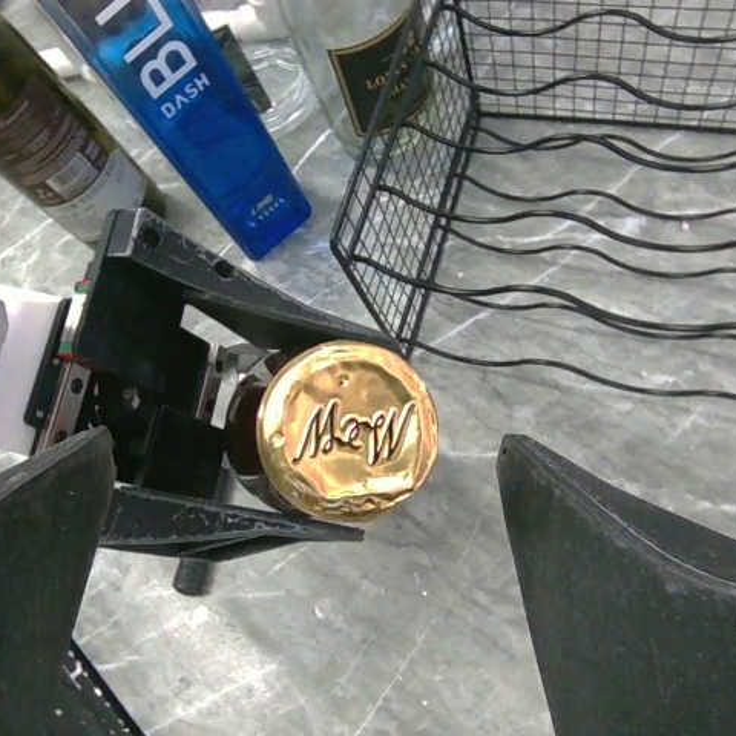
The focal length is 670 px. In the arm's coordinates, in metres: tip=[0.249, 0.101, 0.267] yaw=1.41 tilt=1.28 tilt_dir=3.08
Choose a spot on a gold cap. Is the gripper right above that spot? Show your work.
Gold cap: pixel (345, 414)
Spot straight below the gripper: (456, 565)
Error right in the picture: about 0.022 m (as if seen from straight overhead; perspective puts the point's pixel left of the landing spot)
Error up in the picture: about -0.007 m (as if seen from straight overhead; perspective puts the point's pixel above the landing spot)
Picture right, in the arm's axes = (cos(yaw), sin(yaw)) = (cos(1.41), sin(1.41)) = (0.160, 0.987)
Picture up, in the arm's axes = (-sin(yaw), cos(yaw)) = (-0.987, 0.160)
Move = error right * picture right + error up * picture up = 0.022 * (0.160, 0.987) + (-0.007) * (-0.987, 0.160) = (0.010, 0.021) m
Target = tip + move = (0.249, 0.101) + (0.010, 0.021) = (0.259, 0.122) m
Length of the move = sqrt(0.010^2 + 0.021^2) = 0.023 m
Lined up (within 0.02 m)? 0.023 >= 0.02, so no
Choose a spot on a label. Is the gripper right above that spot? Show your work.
Label: pixel (362, 62)
Spot straight below the gripper: (456, 565)
Error right in the picture: about -0.024 m
Error up in the picture: about 0.283 m
Picture right, in the arm's axes = (cos(yaw), sin(yaw)) = (cos(1.41), sin(1.41)) = (0.160, 0.987)
Picture up, in the arm's axes = (-sin(yaw), cos(yaw)) = (-0.987, 0.160)
Move = error right * picture right + error up * picture up = -0.024 * (0.160, 0.987) + 0.283 * (-0.987, 0.160) = (-0.283, 0.022) m
Target = tip + move = (0.249, 0.101) + (-0.283, 0.022) = (-0.034, 0.123) m
Length of the move = sqrt((-0.283)^2 + 0.022^2) = 0.284 m
Lined up (within 0.02 m)? 0.284 >= 0.02, so no
